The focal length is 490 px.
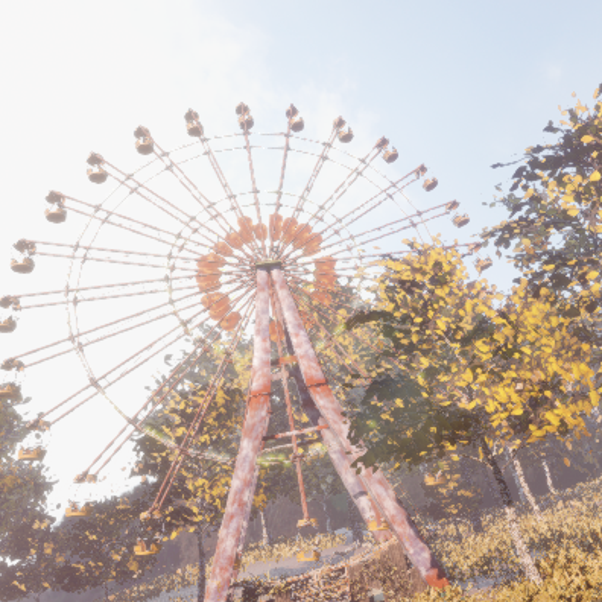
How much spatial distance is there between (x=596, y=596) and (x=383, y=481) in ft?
49.0

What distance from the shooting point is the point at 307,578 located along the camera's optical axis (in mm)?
37188

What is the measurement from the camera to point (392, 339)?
28177mm

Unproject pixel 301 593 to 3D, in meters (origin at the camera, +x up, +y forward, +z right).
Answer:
(-18.63, 32.54, 0.32)

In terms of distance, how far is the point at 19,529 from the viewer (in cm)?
6144

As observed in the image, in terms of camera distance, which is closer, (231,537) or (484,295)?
(231,537)

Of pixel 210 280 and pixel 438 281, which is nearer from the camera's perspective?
pixel 438 281

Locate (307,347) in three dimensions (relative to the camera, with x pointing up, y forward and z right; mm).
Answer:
(-3601, 39370, 815)

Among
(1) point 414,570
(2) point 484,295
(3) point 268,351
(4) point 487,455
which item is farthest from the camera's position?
(2) point 484,295

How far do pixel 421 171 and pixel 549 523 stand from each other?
4009cm

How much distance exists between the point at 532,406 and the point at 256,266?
24913 millimetres

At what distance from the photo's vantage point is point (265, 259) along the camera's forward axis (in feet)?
148

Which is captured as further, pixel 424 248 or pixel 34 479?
pixel 34 479

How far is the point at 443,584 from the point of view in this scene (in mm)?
29066

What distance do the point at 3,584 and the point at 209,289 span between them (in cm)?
3976

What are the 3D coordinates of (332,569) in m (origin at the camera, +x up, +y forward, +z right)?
(-17.95, 33.87, 2.37)

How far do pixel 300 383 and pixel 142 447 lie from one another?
16957 millimetres

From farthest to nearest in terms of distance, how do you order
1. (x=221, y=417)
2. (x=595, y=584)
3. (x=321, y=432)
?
(x=221, y=417) → (x=321, y=432) → (x=595, y=584)

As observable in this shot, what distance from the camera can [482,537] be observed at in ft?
180

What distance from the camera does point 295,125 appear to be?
53778 mm

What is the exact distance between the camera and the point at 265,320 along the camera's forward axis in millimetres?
40614

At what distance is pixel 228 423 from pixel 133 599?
26548mm

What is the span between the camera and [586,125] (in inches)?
1308
